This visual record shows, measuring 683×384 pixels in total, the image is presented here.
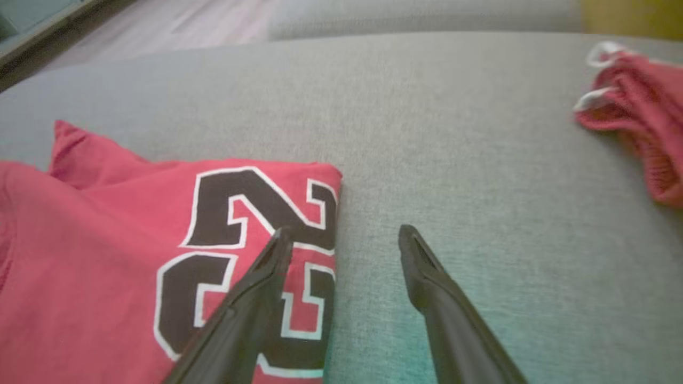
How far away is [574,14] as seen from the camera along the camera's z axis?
0.384 m

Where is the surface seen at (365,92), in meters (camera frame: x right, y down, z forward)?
(0.019, -0.099, 0.215)

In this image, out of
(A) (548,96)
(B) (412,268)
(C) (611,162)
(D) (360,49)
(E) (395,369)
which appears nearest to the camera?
(B) (412,268)

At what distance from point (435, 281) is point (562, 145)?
0.514 ft

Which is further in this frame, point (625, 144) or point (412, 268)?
point (625, 144)

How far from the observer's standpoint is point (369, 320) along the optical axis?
0.125 m

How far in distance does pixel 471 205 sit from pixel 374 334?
8.9 centimetres

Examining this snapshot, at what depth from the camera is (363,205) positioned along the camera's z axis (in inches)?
6.12

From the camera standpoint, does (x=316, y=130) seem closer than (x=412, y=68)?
Yes

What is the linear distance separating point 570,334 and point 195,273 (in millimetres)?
163

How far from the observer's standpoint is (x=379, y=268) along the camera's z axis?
0.446ft

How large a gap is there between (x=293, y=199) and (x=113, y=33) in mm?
2314

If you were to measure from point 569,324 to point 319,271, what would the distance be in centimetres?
11.5

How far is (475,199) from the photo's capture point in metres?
0.150

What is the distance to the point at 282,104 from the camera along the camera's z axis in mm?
218

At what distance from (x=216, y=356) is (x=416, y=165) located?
14.6 cm

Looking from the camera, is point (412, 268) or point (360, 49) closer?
point (412, 268)

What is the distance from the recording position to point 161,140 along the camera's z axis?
0.212 m

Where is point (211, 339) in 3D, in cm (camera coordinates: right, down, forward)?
(-3.2, 3.1, 6.3)

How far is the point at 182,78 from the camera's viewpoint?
274mm

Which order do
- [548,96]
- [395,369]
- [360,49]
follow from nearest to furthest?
[395,369] < [548,96] < [360,49]

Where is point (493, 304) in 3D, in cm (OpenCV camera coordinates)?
(7.1, 4.3, 12.2)

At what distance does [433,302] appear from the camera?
0.075 metres
